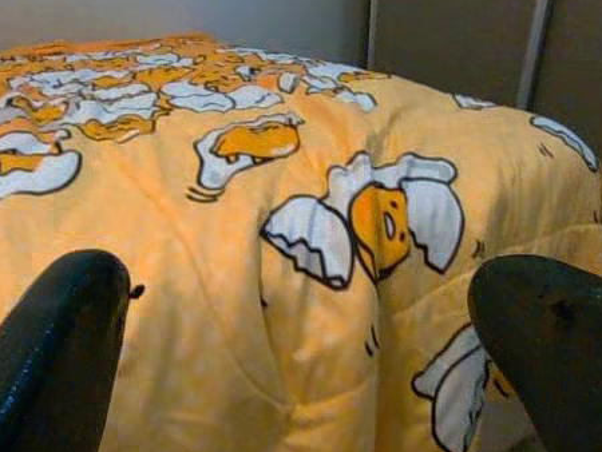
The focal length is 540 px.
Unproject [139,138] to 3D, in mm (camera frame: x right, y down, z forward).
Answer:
(-214, -115, 704)

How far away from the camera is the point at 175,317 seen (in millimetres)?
452

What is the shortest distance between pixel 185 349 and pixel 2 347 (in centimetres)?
40.0

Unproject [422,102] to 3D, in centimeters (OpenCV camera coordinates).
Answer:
(19.2, -19.7, 87.9)

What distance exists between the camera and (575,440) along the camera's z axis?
80 mm

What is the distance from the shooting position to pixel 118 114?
32.31 inches

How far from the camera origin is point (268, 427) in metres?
0.496

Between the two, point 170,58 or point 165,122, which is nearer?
point 165,122

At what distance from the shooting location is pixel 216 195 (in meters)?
0.551

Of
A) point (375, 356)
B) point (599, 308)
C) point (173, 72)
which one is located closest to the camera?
point (599, 308)

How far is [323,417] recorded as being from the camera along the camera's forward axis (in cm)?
50.5

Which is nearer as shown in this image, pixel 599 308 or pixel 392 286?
pixel 599 308

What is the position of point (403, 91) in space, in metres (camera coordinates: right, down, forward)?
(0.174, -0.230, 0.942)

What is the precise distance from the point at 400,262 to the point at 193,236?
0.725 ft

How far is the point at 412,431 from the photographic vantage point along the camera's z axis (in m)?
0.601

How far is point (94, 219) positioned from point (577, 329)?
1.619 feet

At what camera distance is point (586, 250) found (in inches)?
30.51

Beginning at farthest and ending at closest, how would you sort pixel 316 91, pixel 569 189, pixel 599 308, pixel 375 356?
pixel 316 91 → pixel 569 189 → pixel 375 356 → pixel 599 308

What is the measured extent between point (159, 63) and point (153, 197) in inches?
30.41

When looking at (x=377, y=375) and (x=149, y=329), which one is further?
(x=377, y=375)

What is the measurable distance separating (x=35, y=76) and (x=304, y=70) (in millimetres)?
561

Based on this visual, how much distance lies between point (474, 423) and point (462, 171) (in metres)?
0.295

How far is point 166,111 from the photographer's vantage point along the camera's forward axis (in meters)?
0.827
